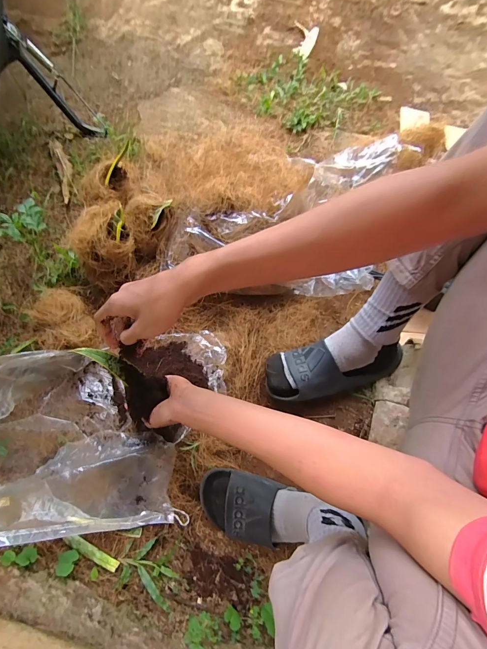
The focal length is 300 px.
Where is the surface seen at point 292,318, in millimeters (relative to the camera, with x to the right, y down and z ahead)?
(99, 8, 677)

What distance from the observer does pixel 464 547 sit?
18.8 centimetres

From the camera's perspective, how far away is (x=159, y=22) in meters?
0.97

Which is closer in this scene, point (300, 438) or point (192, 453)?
point (300, 438)

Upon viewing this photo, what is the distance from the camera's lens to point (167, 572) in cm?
43.9

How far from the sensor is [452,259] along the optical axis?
1.530 ft

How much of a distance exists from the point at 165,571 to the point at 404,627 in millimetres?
449

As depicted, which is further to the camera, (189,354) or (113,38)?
(113,38)

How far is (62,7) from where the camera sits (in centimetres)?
97.5

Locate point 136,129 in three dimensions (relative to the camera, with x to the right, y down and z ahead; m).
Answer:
(-0.255, -0.417, 0.791)

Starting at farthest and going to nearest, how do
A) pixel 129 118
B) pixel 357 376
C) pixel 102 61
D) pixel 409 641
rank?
pixel 102 61 → pixel 129 118 → pixel 357 376 → pixel 409 641

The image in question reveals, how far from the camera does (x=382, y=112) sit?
92.7 centimetres

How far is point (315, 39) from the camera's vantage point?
98.8 cm

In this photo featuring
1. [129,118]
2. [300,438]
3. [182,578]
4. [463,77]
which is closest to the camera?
[300,438]

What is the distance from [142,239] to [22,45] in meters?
0.44

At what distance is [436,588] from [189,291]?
1.072 ft

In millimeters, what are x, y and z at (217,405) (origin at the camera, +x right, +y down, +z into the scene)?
(-38, 118, 392)

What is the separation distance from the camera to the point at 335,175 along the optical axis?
2.234ft

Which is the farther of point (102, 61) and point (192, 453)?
point (102, 61)

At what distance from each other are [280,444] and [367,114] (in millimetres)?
887

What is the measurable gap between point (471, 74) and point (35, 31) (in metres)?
1.15

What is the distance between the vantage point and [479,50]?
105.1 centimetres

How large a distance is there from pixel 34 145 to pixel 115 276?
1.490ft
